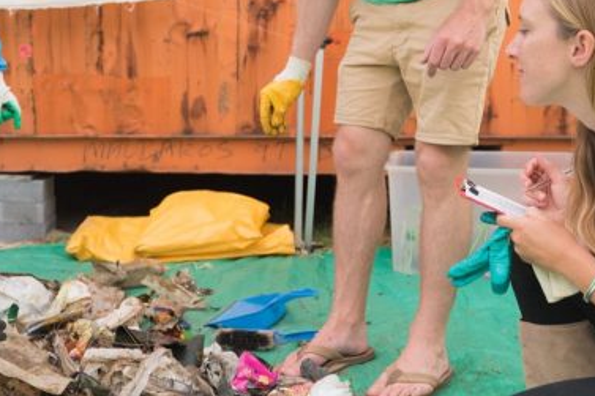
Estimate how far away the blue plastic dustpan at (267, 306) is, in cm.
283.8
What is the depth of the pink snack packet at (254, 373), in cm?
227.1
